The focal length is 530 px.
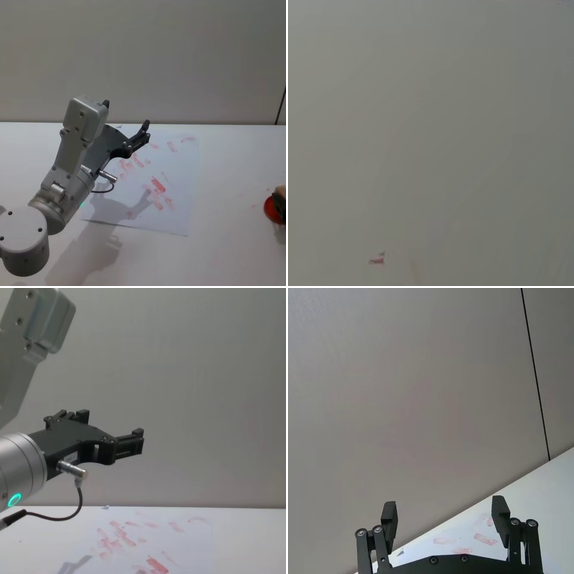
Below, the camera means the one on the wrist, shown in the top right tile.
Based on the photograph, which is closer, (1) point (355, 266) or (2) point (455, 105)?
(1) point (355, 266)

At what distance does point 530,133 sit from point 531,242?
0.063m

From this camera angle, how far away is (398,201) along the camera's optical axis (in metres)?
0.246

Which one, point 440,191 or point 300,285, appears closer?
point 300,285

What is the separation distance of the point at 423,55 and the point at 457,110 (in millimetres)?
43

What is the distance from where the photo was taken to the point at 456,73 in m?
0.302

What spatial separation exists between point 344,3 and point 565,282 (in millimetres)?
204

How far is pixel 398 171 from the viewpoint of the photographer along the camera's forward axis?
0.257m

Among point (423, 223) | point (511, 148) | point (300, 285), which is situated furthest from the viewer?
point (511, 148)

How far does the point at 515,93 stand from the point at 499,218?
80 mm

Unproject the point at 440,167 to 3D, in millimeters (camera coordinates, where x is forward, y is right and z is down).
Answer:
(263, 4, 12)

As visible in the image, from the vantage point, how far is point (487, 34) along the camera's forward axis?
324 millimetres

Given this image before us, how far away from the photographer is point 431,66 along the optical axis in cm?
30.3

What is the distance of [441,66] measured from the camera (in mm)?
304

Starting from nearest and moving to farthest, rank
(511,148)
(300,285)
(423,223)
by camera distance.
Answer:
(300,285), (423,223), (511,148)

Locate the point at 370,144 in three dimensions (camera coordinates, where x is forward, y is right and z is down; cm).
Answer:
(26.5, -3.1, 0.1)

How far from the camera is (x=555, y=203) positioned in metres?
0.259

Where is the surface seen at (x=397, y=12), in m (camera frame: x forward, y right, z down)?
(0.326, -0.021, -0.077)

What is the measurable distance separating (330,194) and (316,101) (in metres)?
0.058

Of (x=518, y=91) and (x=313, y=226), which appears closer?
(x=313, y=226)

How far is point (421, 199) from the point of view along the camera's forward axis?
0.249 meters

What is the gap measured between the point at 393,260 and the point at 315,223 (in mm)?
39

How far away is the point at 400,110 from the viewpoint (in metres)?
0.281
